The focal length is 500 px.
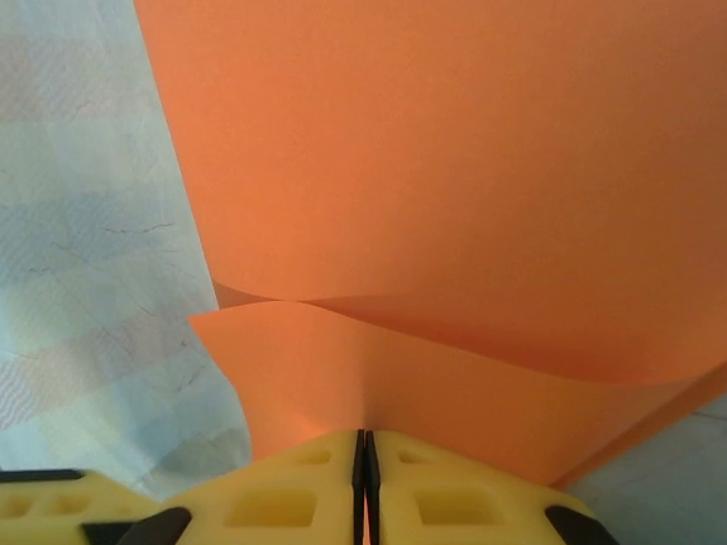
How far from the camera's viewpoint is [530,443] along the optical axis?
7.0 centimetres

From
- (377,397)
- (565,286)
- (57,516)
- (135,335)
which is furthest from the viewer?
(135,335)

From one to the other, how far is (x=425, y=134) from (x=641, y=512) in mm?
57

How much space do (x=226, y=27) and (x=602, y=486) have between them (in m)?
0.09

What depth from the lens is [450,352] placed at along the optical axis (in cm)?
7.4

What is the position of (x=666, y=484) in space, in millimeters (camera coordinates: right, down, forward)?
(37, 26, 61)

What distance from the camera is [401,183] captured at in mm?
72

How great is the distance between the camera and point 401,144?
0.232 feet

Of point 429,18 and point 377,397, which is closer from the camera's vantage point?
point 429,18

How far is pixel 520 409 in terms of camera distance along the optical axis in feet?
0.23

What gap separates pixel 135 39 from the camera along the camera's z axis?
10.6 centimetres

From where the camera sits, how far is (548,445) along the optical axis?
0.226ft

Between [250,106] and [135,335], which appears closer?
[250,106]

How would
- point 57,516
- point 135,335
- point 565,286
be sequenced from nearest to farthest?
point 565,286, point 57,516, point 135,335

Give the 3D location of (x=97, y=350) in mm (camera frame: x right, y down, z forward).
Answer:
(-97, 29, 179)

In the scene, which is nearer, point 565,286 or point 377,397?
point 565,286

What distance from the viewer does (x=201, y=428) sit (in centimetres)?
14.2

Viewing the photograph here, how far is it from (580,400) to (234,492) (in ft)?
0.15

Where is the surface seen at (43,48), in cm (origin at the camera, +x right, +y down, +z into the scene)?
(-8.9, -6.2, 13.5)

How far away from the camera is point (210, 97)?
0.313ft

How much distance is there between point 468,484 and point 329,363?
3.4 centimetres

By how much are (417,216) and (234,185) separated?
43 millimetres

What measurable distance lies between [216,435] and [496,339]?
0.315 ft
